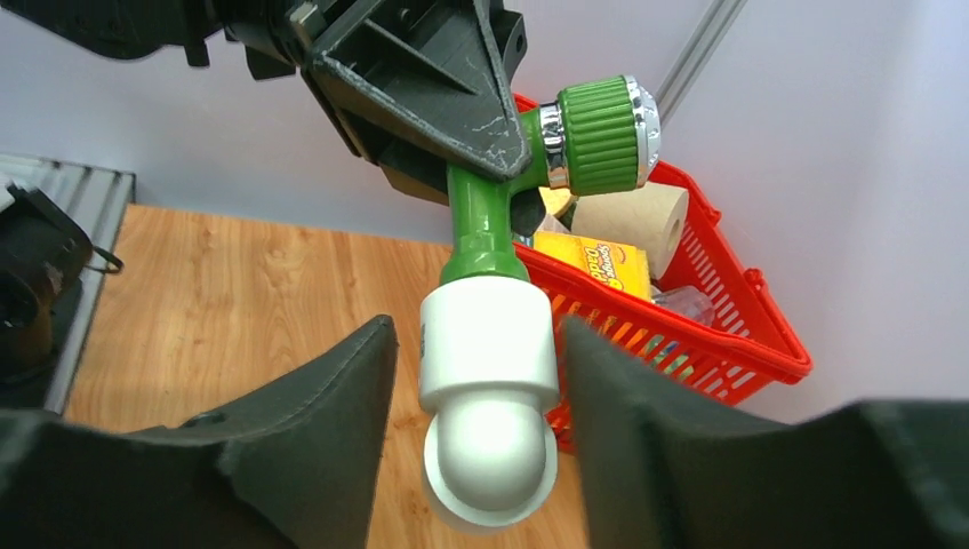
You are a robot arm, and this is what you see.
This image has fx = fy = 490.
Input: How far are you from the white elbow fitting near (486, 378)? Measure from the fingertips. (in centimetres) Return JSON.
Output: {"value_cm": 3.6}
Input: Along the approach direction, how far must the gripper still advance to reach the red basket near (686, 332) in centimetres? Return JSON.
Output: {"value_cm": 13.1}
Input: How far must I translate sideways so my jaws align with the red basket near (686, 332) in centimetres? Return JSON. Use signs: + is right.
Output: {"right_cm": 17.0}
